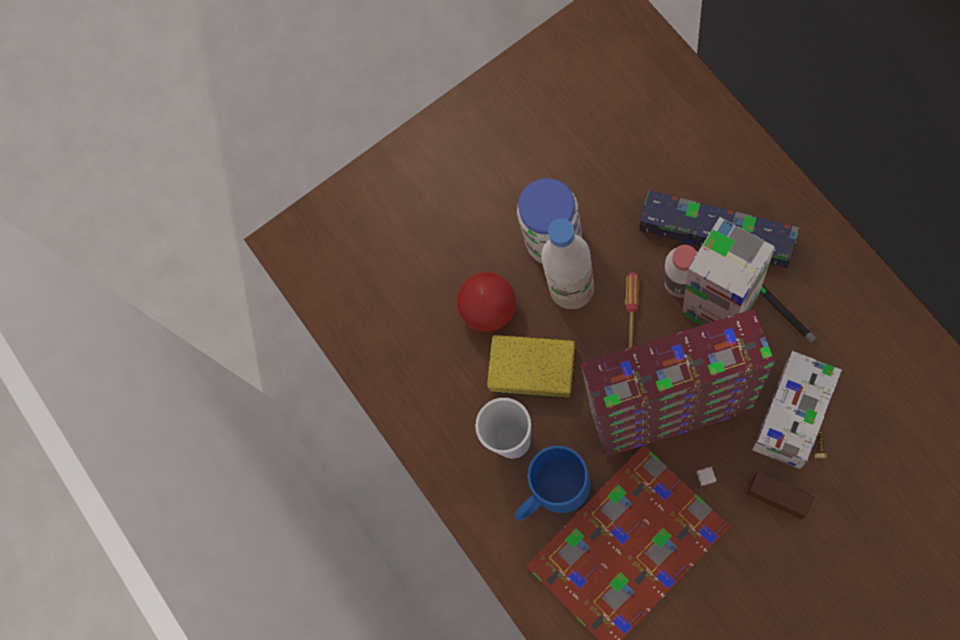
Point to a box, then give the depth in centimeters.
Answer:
[702,218], 156.6 centimeters

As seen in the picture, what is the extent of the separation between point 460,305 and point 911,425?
1.936 ft

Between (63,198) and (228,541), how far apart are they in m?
1.43

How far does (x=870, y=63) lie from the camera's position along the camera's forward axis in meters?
1.65

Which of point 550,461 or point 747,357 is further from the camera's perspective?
point 550,461

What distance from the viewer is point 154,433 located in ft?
4.26

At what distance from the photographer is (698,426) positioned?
1521 millimetres

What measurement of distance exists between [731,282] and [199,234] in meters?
1.36

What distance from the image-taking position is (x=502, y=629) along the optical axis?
2138 millimetres

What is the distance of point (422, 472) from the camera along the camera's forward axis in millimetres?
1565

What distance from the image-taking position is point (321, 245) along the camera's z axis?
1668mm

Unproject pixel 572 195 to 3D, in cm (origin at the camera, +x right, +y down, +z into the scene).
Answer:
(11.6, -15.6, 149.3)

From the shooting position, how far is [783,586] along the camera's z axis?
147.0cm

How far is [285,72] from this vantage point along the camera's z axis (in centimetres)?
249.0

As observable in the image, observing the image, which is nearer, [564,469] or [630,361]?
[630,361]

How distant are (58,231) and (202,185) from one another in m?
0.31

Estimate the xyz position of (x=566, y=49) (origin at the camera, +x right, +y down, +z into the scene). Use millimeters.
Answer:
(123, -384, 1698)

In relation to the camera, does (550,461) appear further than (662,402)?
Yes
